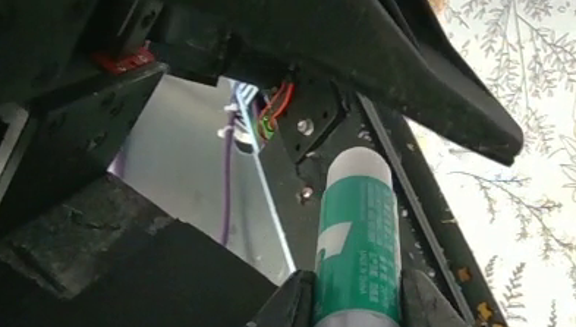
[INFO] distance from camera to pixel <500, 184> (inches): 14.8
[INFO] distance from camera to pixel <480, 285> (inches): 15.1
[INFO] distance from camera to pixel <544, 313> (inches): 13.3
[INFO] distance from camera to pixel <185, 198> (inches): 26.2
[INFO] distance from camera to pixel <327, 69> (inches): 4.3
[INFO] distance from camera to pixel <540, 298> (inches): 13.4
